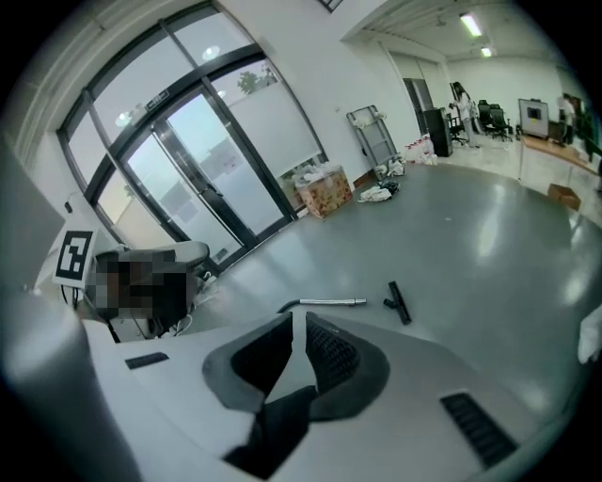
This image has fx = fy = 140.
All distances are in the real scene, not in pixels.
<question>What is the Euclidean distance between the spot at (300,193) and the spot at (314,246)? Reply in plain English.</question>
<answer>The vector from the spot at (300,193) to the spot at (314,246) has a length of 88cm.</answer>
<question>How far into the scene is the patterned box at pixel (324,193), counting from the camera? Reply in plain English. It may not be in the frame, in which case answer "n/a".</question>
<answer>In camera coordinates, the patterned box at pixel (324,193) has a depth of 178cm.</answer>
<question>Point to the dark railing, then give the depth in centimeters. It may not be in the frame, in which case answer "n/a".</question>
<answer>n/a</answer>
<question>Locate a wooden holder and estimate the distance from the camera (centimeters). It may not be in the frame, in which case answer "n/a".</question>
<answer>n/a</answer>
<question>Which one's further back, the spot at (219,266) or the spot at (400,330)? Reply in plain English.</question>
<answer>Of the spot at (219,266) and the spot at (400,330), the camera is farther from the spot at (219,266).</answer>
